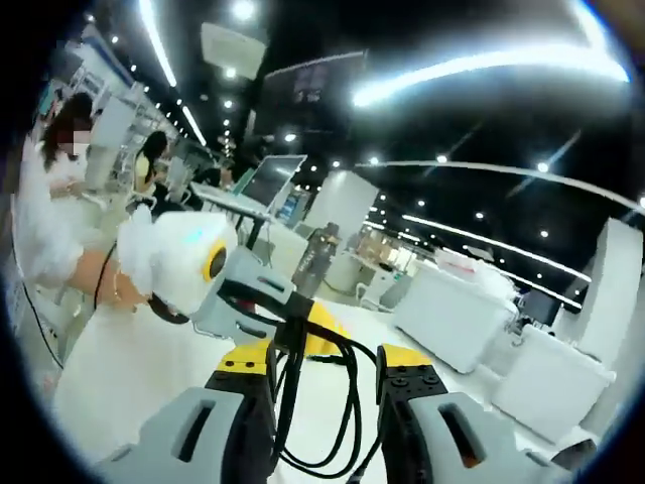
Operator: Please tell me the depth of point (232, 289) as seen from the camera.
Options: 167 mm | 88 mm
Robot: 167 mm
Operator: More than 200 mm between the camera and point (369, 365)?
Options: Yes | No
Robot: Yes
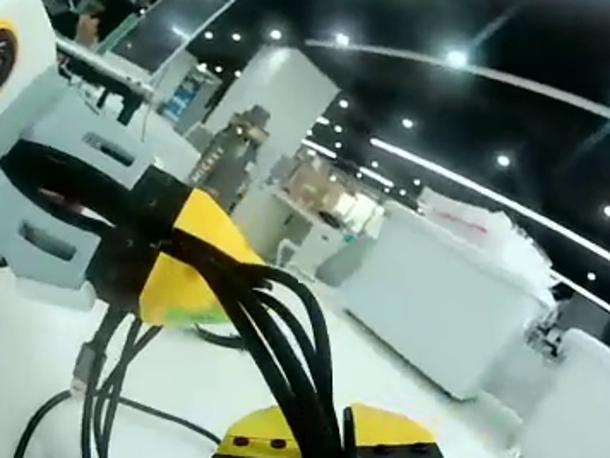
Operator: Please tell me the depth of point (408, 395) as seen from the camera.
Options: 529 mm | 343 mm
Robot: 529 mm
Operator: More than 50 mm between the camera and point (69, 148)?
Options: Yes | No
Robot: Yes
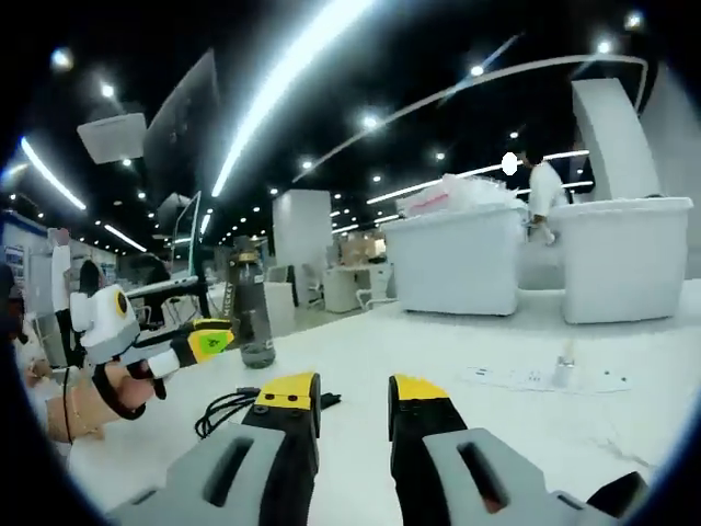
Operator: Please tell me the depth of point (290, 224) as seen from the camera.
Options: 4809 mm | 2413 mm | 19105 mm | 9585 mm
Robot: 4809 mm
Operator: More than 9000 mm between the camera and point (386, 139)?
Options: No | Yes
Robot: No
